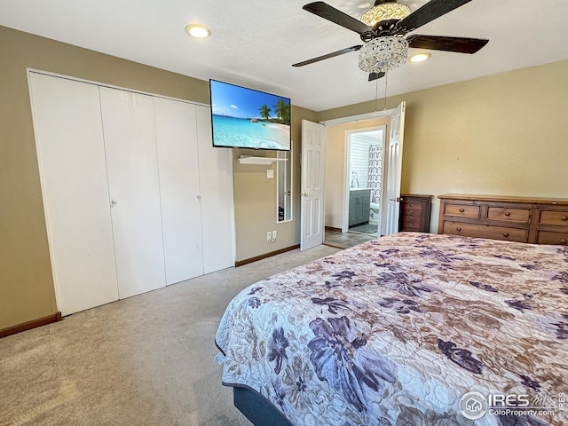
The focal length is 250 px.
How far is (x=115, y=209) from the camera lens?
98.9 inches

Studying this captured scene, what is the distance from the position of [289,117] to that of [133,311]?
287 cm

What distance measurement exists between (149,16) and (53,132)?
4.23 feet

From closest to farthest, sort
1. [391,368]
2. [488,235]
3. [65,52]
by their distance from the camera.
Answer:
1. [391,368]
2. [65,52]
3. [488,235]

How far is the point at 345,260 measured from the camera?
5.14ft

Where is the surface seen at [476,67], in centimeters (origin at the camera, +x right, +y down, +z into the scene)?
(201, -153, 264)

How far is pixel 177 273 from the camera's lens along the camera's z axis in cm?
302

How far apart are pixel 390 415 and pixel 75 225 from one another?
277cm

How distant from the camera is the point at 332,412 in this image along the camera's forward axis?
2.67 feet

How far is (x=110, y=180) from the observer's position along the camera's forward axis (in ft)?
8.05

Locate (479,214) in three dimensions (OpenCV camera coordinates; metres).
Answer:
(2.08, 0.01, 2.68)

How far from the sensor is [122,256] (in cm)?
260

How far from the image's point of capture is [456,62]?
8.27ft

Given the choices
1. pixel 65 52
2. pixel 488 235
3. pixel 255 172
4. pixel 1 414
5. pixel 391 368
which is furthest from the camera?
pixel 255 172

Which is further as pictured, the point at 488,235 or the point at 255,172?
the point at 255,172

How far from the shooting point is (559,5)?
1.67 m

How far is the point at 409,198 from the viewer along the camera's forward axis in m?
3.38

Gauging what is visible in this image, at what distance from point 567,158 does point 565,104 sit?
1.76 feet

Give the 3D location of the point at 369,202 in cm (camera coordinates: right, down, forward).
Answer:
(218, -26, 640)

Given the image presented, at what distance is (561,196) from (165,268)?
14.2ft

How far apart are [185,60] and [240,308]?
247cm

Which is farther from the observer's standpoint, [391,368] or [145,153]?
[145,153]

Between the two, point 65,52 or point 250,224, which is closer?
point 65,52
